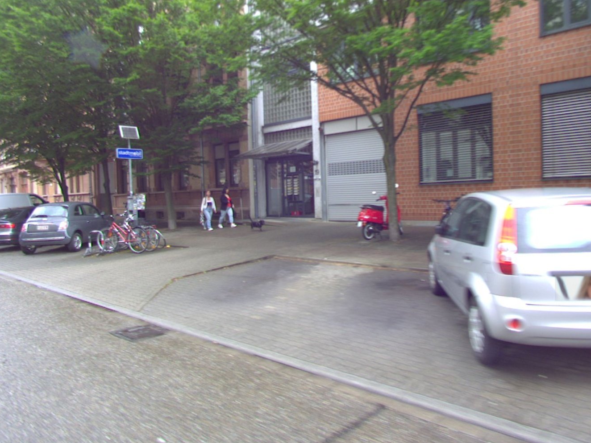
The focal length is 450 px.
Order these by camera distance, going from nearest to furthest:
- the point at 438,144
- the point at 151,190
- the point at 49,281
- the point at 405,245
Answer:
the point at 49,281, the point at 405,245, the point at 438,144, the point at 151,190

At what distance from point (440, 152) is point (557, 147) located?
3278 millimetres

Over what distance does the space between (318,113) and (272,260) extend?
8238 mm

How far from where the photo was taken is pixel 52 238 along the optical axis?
13123mm

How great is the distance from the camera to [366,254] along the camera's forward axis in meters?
10.1

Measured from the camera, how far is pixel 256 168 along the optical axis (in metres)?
19.4

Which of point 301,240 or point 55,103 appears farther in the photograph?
point 55,103

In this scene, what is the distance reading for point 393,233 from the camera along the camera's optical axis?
11030 millimetres

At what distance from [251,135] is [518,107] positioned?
11.1 m

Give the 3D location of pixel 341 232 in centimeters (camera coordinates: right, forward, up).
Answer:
(145, 1400, -32)

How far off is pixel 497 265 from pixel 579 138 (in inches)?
385

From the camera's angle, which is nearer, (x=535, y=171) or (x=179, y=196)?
(x=535, y=171)

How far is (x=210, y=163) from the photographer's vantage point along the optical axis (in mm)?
21565

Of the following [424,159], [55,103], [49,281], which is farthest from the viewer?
[55,103]

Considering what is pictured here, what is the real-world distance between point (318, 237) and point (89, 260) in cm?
636

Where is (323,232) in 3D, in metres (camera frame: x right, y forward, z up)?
(0.90, 14.22, -0.33)

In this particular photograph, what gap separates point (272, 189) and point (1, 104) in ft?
35.4

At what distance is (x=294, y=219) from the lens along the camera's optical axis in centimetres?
1849

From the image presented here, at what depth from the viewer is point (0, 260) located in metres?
12.7

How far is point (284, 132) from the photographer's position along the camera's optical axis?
18538mm

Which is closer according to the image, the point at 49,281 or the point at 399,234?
the point at 49,281

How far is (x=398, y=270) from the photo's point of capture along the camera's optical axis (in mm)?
8266

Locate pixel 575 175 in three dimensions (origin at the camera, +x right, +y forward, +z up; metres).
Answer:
(7.23, 11.31, 1.15)
